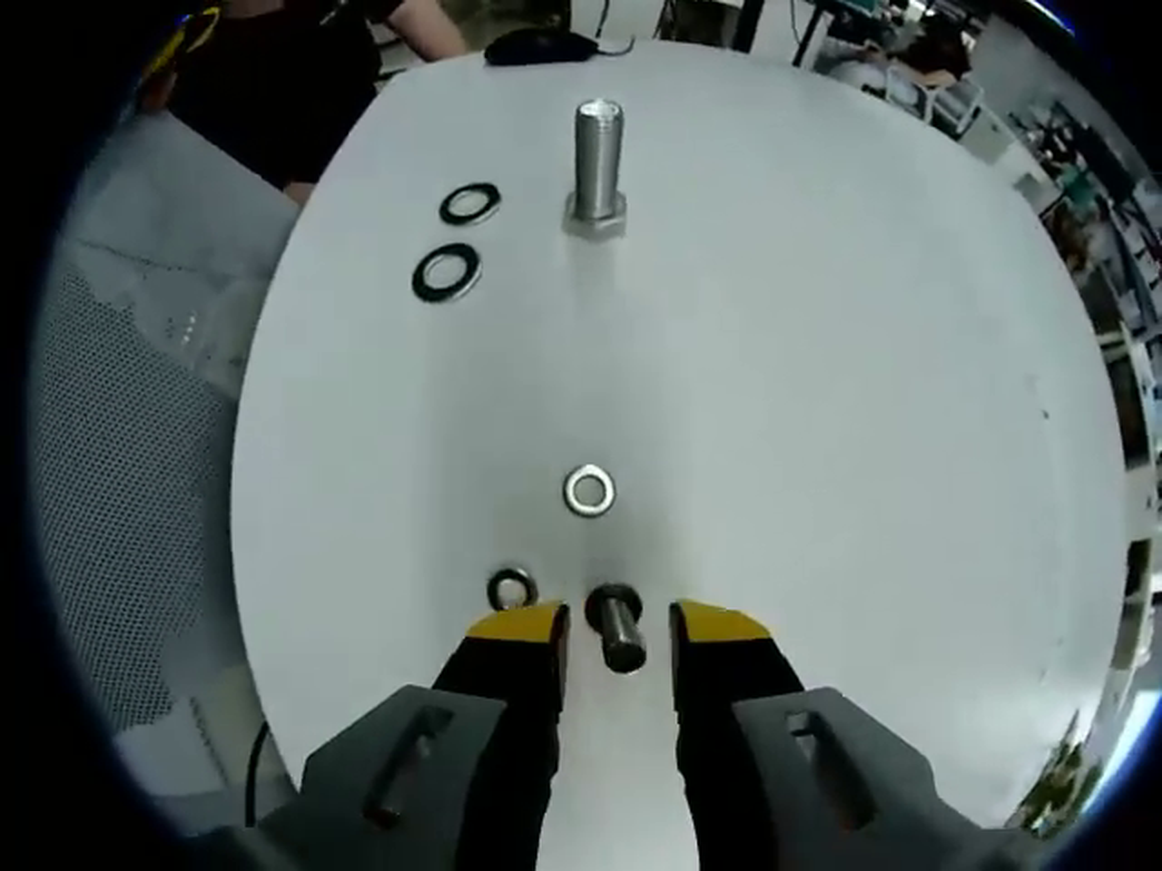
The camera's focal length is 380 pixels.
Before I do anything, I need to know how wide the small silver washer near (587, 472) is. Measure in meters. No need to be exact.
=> 0.02 meters
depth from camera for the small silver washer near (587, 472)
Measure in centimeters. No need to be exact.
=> 14 centimeters
